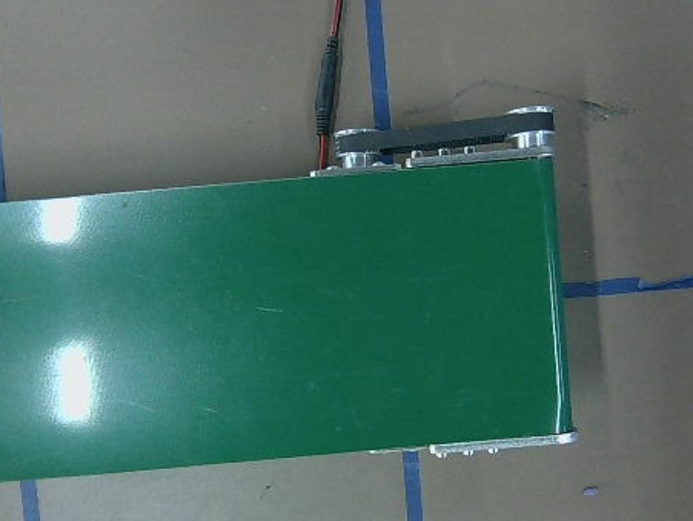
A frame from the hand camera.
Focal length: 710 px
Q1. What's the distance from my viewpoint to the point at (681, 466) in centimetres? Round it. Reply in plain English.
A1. From where the picture was taken, the point at (681, 466) is about 44 cm away.

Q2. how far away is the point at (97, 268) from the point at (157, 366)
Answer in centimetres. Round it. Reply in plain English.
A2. The vector from the point at (157, 366) to the point at (97, 268) has a length of 6 cm.

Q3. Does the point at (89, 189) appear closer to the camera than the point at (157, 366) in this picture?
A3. nope

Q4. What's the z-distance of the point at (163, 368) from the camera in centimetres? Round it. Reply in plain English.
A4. The depth at the point at (163, 368) is 39 cm.

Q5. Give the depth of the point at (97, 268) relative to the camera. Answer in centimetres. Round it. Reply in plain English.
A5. The z-distance from the camera to the point at (97, 268) is 39 cm.

